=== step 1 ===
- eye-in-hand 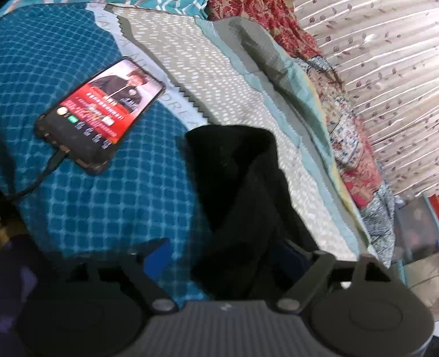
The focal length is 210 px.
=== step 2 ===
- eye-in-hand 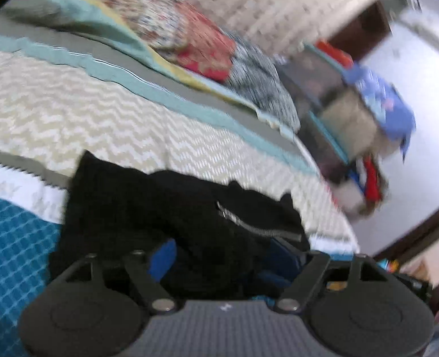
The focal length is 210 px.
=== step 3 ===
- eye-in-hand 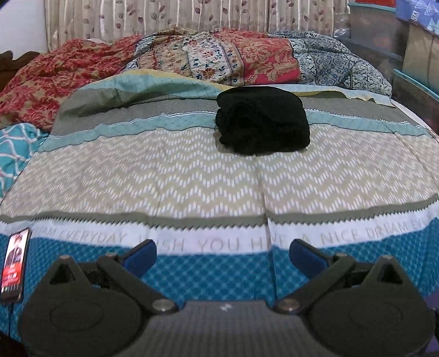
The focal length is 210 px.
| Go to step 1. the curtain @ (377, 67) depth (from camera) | 917 millimeters |
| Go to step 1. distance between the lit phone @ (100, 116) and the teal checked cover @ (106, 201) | 78 millimeters |
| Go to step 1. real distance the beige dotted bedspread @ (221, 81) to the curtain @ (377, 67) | 1245 millimeters |
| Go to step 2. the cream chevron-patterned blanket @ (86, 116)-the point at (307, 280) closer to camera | the point at (307, 280) |
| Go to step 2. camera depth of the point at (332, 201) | 791 millimeters |
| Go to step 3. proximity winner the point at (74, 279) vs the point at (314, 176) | the point at (74, 279) |
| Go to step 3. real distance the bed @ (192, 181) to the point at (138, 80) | 499 millimeters |
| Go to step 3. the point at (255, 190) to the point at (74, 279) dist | 298 millimeters |
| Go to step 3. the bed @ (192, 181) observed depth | 360 millimeters |
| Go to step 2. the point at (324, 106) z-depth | 1072 millimeters |
